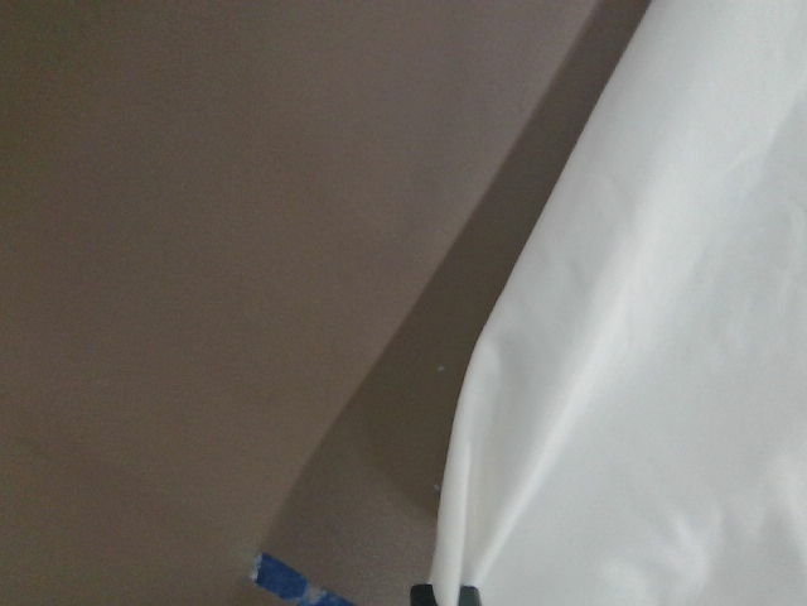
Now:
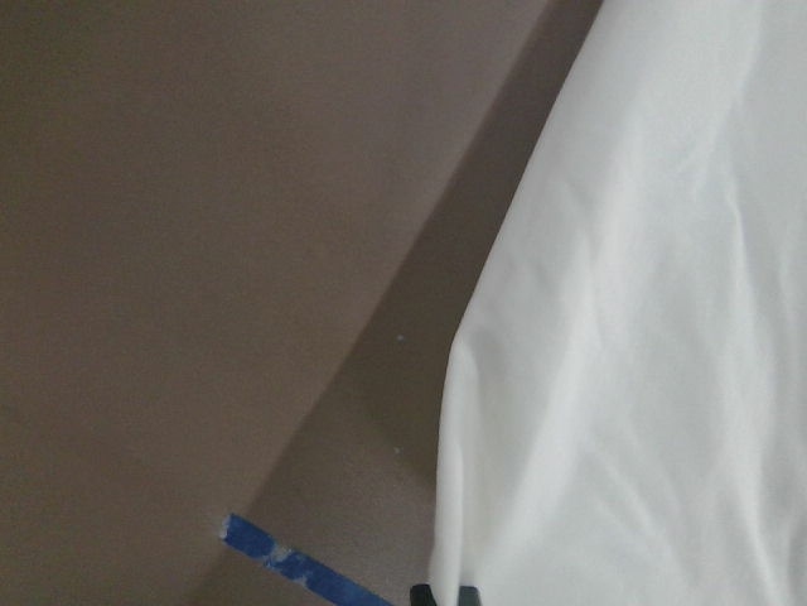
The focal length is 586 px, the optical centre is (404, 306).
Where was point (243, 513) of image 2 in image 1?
[270, 551]
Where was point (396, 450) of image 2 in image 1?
[436, 486]
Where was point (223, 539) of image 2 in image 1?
[254, 580]
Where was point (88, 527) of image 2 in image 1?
[114, 566]
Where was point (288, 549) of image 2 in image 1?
[321, 591]
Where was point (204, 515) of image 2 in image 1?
[235, 555]
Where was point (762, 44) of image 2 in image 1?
out of view
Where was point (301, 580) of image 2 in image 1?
out of view
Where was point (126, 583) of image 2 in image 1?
out of view
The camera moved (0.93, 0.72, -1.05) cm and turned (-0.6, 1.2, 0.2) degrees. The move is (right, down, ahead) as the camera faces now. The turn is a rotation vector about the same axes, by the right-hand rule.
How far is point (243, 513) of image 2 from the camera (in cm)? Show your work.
In image 1: (270, 551)
Lens distortion: small
Without the rotation = (270, 551) rotated by (0.6, -1.2, -0.2) degrees = (258, 546)
Parallax in y = 546 - 513 = 33 px
Pixels from centre = 546 - 306 = 240 px
Depth = (focal length * move down - pixels from centre * move ahead) / parallax = (586 * 0.72 - 240 * (-1.05)) / 33 = (421.92 - (-252)) / 33 = 673.92 / 33 = 20.4 cm
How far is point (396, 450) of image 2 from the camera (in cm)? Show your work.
In image 1: (436, 486)
Lens distortion: small
Without the rotation = (436, 486) rotated by (0.6, -1.2, -0.2) degrees = (424, 479)
Parallax in y = 479 - 450 = 29 px
Pixels from centre = 479 - 306 = 173 px
Depth = (focal length * move down - pixels from centre * move ahead) / parallax = (586 * 0.72 - 173 * (-1.05)) / 29 = (421.92 - (-181.65)) / 29 = 603.57 / 29 = 20.8 cm
